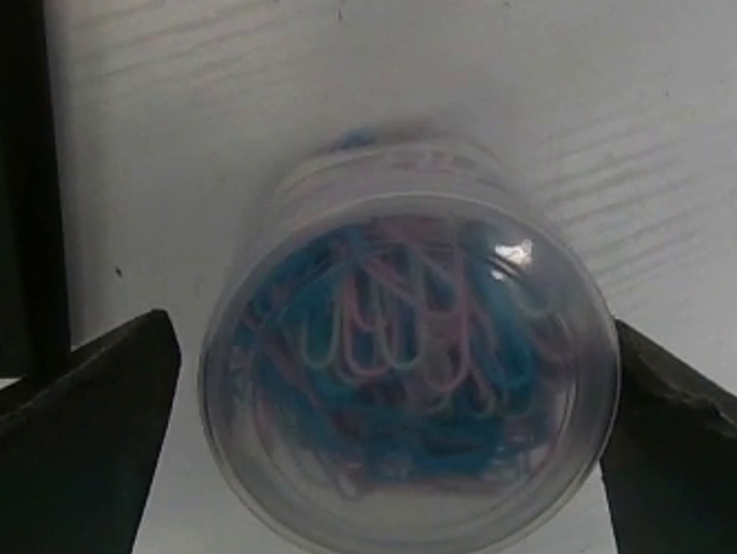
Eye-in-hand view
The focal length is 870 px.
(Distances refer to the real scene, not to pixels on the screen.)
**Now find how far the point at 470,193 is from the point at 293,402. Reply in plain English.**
Around 5.1 cm.

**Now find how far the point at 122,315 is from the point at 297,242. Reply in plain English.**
Around 7.1 cm.

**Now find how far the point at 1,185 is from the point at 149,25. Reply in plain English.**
Around 3.8 cm.

